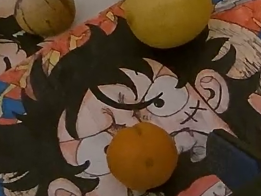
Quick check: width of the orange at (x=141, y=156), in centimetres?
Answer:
3.7
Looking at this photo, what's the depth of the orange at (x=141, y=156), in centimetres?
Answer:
17.2
